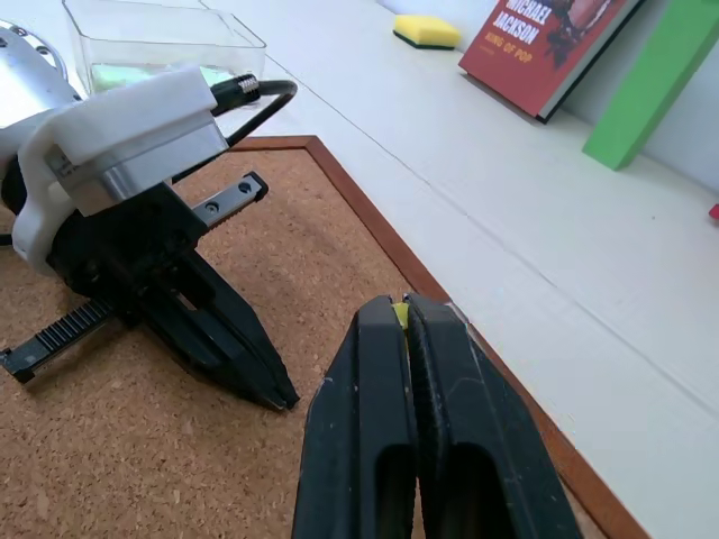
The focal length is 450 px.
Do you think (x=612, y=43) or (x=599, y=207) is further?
(x=612, y=43)

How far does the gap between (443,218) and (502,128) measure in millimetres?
249

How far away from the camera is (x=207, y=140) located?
13.1 centimetres

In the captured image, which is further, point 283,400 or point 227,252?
point 227,252

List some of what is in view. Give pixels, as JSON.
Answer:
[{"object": "pale green note", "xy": [398, 316]}]

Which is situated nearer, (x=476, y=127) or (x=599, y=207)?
(x=599, y=207)

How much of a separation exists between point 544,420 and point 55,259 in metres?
0.224

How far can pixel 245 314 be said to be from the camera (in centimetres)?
18.1

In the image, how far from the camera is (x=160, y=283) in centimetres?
17.3

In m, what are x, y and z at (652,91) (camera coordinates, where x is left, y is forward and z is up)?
(-0.319, 0.468, 0.192)

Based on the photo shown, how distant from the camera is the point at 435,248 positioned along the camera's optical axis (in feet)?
1.027

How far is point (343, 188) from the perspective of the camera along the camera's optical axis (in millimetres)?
323

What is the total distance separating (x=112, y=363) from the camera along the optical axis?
0.598ft

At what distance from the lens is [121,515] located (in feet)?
0.474

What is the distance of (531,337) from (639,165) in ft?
1.359

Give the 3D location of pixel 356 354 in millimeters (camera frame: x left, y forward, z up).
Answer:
(0, 72, -14)

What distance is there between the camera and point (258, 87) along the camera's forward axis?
0.170 metres

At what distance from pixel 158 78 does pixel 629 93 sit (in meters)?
0.531
